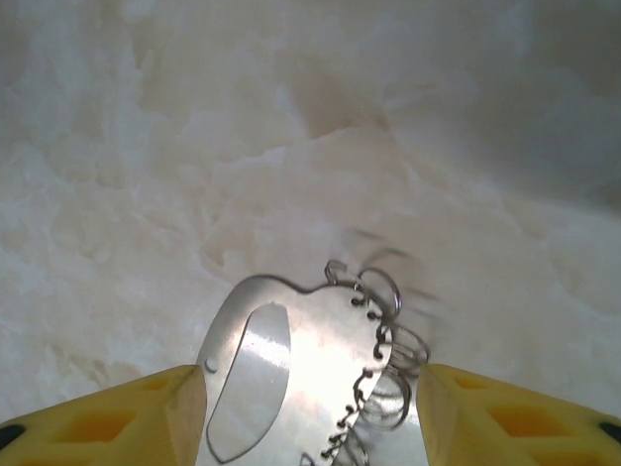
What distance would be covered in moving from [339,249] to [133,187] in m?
0.113

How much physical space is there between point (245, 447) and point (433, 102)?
0.617 feet

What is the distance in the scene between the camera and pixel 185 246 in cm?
19.3

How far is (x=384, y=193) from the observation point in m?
0.153

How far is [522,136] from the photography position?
133mm

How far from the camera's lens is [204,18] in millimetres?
168

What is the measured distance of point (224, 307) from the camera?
191 millimetres

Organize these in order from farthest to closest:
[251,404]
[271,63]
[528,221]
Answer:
[251,404]
[271,63]
[528,221]

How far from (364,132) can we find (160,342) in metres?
0.154

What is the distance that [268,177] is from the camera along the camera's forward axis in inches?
6.69

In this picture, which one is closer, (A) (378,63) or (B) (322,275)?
(A) (378,63)

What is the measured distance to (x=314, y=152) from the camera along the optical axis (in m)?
0.160

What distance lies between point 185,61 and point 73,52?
0.071 metres

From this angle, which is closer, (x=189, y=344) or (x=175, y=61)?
(x=175, y=61)

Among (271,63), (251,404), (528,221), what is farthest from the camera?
(251,404)

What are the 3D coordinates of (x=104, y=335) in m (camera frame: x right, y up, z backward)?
(-0.121, -0.060, -0.226)

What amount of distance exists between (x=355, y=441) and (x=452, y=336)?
70 mm

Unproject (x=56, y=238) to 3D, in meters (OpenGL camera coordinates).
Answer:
(-0.149, -0.003, -0.226)

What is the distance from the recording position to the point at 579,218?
13.1 centimetres

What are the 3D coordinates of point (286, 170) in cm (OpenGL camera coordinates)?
(-1.0, 2.7, -16.6)

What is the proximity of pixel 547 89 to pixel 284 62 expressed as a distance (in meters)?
0.096

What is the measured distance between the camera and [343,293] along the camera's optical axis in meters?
0.167
